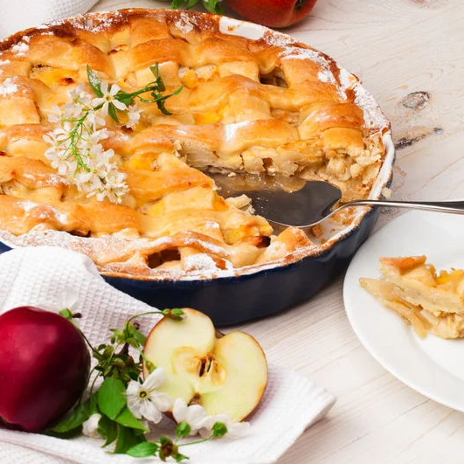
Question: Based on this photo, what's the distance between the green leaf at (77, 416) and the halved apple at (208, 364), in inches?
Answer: ~3.4 in.

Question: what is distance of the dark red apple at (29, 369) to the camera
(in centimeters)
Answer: ~78.6 cm.

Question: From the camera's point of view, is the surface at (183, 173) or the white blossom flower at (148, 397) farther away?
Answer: The surface at (183, 173).

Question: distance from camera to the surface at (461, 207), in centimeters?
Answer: ~97.2 cm.

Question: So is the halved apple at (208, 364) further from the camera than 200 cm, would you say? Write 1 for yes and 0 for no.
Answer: 0

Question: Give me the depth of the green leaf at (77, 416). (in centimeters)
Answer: ~81.3 cm.

